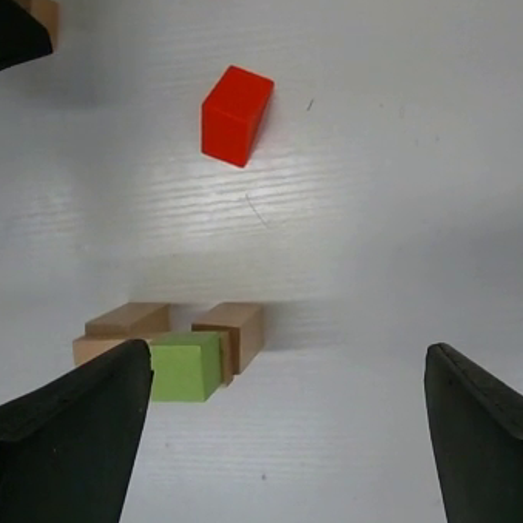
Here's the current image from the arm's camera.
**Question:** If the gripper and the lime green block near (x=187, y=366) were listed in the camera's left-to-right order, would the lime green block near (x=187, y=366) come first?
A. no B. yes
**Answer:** B.

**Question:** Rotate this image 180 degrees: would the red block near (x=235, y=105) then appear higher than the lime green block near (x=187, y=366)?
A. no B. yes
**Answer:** A.

